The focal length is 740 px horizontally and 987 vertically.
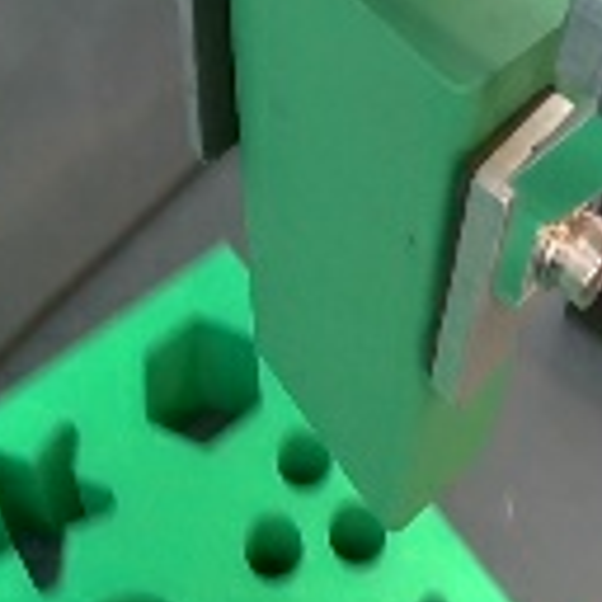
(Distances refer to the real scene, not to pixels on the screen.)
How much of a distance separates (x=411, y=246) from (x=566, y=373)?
27.8 centimetres

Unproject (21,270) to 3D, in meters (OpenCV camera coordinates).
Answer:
(-0.144, -0.012, 0.379)

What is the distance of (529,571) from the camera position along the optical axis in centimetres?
32.2

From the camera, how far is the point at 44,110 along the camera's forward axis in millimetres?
392

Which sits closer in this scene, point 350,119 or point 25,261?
point 350,119

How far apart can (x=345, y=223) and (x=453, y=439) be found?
56 mm

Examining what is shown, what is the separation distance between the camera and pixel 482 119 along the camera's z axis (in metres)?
0.113

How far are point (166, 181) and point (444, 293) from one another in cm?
31.9

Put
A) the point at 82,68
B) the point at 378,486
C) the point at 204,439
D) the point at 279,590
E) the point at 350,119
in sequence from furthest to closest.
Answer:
the point at 82,68 → the point at 204,439 → the point at 279,590 → the point at 378,486 → the point at 350,119

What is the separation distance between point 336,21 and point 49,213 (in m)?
0.298

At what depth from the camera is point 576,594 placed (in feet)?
1.040

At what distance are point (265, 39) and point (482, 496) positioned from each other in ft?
0.790

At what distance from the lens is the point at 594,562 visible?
0.325 meters

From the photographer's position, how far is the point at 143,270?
0.410 m

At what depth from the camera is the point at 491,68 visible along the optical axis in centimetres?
11.0

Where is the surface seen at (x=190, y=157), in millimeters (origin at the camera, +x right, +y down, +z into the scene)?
(-66, -63, 443)

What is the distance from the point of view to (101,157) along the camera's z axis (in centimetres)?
40.9

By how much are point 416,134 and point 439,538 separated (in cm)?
18.1

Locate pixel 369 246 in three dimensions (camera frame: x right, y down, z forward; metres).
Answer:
(0.013, -0.008, 0.144)

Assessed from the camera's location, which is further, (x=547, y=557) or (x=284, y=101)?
(x=547, y=557)

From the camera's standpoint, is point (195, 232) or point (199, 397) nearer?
point (199, 397)

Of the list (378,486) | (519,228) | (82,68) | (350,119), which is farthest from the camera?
(82,68)

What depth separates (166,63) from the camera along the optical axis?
0.437 m
